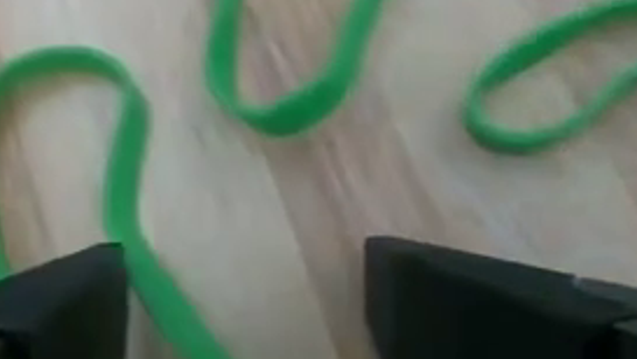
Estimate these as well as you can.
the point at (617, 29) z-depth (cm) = 12
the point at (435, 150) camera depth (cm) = 12
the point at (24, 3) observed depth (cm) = 12
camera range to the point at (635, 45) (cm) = 12
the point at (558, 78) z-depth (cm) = 12
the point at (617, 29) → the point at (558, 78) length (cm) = 1
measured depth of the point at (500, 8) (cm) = 12
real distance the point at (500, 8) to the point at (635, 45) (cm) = 2
